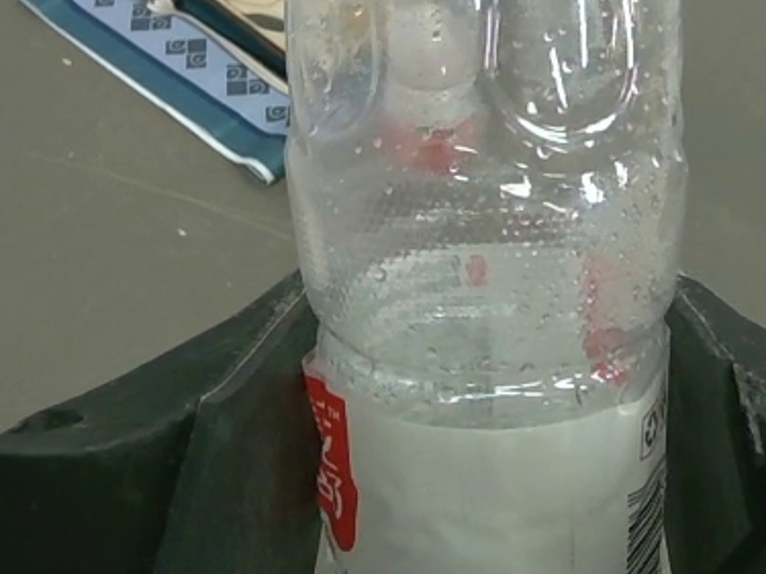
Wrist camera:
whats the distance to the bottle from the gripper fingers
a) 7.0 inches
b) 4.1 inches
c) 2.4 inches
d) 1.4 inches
c
